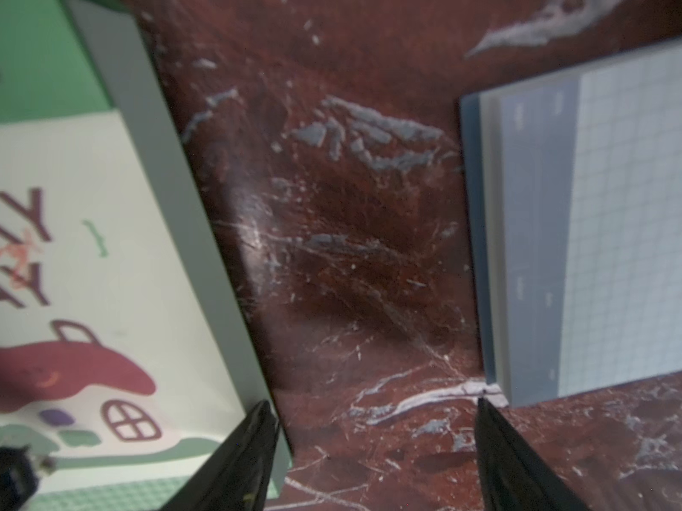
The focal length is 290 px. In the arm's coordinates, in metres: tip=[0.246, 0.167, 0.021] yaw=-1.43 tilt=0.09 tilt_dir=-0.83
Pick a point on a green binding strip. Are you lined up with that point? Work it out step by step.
Green binding strip: pixel (48, 64)
Going straight down, the gripper lands at: (371, 381)
Offset right in the picture ≈ -0.054 m
Offset up in the picture ≈ 0.091 m
Picture right, in the arm's axes = (cos(yaw), sin(yaw)) = (cos(-1.43), sin(-1.43)) = (0.140, -0.990)
Picture up, in the arm's axes = (-sin(yaw), cos(yaw)) = (0.990, 0.140)
Move = offset right × picture right + offset up × picture up = -0.054 × (0.140, -0.990) + 0.091 × (0.990, 0.140) = (0.083, 0.066) m
Goal = tip + move = (0.246, 0.167) + (0.083, 0.066) = (0.329, 0.233) m
Length of the move = √(0.083² + 0.066²) = 0.106 m
Lined up (within 0.02 m)? 0.106 ≥ 0.02, so no
